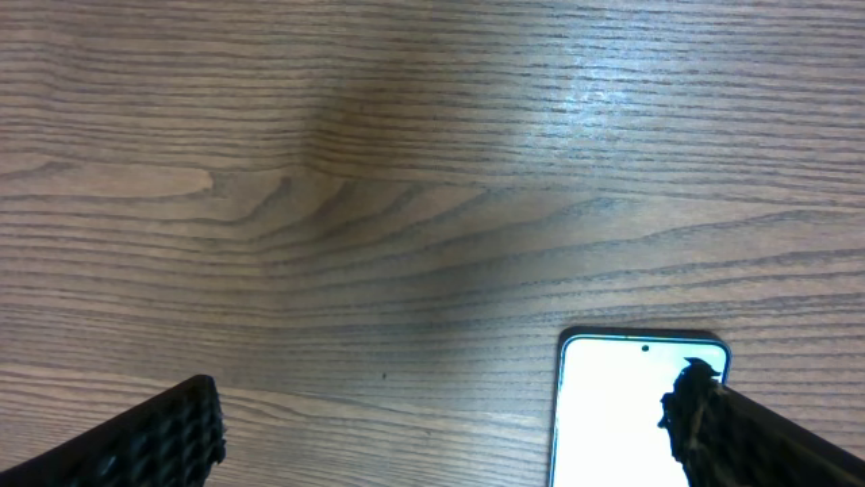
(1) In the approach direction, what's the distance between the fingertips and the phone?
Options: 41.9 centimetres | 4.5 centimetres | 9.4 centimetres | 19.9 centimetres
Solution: 9.4 centimetres
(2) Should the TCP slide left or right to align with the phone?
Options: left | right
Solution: right
